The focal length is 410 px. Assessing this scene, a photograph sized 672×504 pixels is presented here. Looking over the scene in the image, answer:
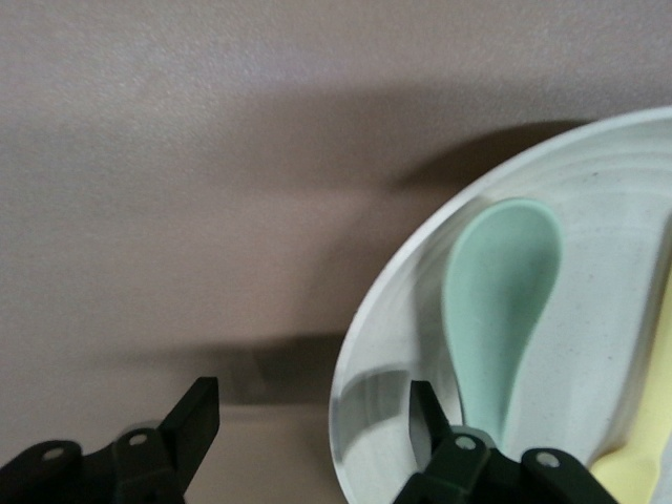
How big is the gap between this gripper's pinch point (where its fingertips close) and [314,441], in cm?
1.4

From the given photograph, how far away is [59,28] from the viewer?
11.6cm

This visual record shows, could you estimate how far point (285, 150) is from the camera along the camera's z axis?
0.129 m

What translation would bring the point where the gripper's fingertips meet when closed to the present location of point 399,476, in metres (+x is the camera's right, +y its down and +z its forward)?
(0.035, 0.029, 0.004)

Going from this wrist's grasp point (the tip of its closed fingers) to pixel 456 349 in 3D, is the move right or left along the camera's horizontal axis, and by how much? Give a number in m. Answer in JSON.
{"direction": "right", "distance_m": 0.051}

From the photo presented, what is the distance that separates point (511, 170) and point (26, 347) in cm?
17.9

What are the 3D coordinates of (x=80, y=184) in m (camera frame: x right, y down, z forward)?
(-0.084, -0.023, 0.130)

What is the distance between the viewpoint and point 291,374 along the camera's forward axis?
0.513 feet

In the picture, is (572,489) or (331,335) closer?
(572,489)

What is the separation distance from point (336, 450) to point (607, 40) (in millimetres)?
160

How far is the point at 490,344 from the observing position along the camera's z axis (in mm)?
144

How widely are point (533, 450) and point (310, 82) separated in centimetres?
12.2

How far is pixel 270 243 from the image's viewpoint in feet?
0.455

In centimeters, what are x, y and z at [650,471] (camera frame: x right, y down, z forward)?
(12.9, 8.9, 16.8)

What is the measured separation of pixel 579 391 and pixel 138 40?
7.84 inches

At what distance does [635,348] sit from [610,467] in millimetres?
55

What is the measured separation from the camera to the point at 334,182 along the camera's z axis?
0.133 meters

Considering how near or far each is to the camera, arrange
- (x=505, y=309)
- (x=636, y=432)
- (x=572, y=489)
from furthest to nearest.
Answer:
1. (x=636, y=432)
2. (x=505, y=309)
3. (x=572, y=489)

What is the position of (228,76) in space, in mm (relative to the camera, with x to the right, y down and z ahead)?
(-33, -54, 122)

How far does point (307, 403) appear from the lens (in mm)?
161

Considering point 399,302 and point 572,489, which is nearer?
point 572,489

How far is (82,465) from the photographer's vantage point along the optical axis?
0.107 metres

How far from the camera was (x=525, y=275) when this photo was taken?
13.9 cm

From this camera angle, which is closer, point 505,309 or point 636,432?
point 505,309

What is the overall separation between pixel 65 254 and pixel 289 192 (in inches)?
3.14

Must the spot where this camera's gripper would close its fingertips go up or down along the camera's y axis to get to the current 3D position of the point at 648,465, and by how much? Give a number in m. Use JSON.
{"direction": "down", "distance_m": 0.024}

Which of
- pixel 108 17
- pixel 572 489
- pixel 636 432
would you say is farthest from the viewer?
pixel 636 432
